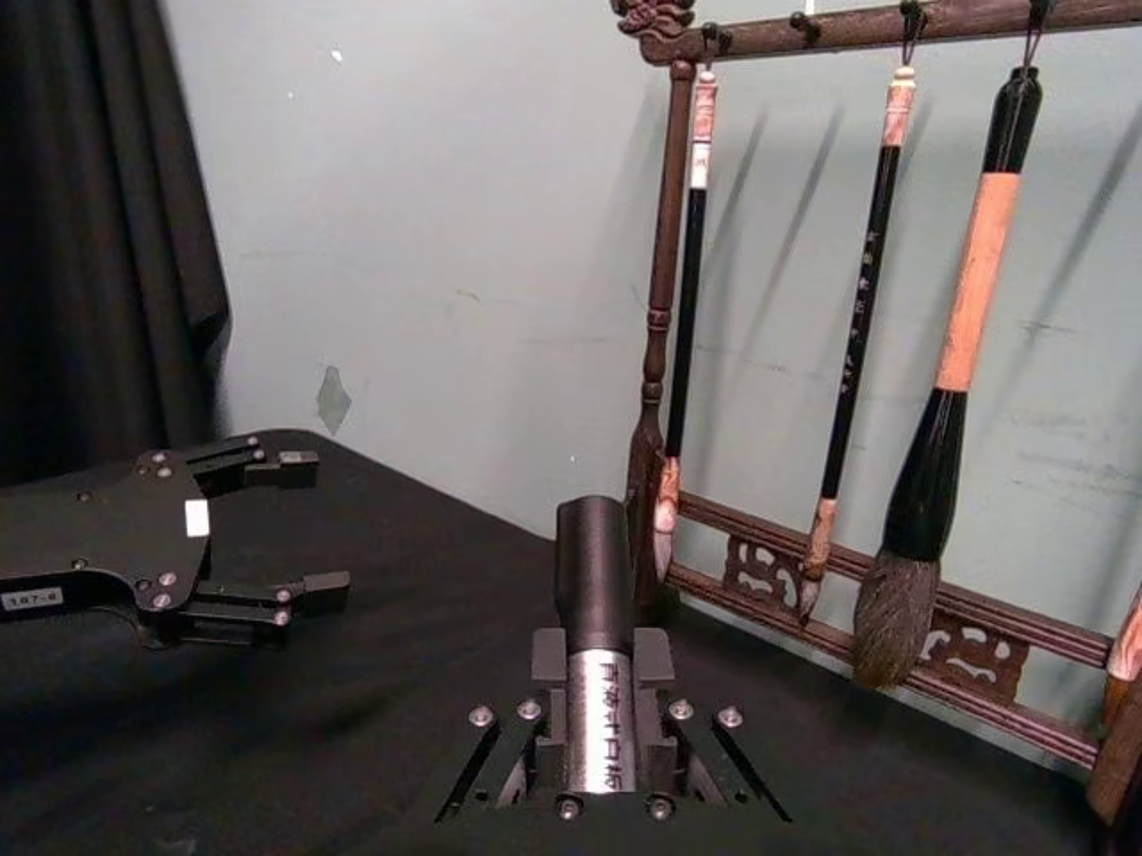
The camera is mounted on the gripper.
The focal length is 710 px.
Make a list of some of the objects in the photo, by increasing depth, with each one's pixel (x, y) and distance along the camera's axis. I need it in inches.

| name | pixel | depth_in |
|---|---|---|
| calligraphy brush | [1125, 662] | 10.3 |
| calligraphy brush | [902, 90] | 10.4 |
| calligraphy brush | [898, 594] | 11.6 |
| wooden brush stand | [980, 648] | 12.1 |
| calligraphy brush | [666, 509] | 14.9 |
| black curtain | [115, 305] | 32.1 |

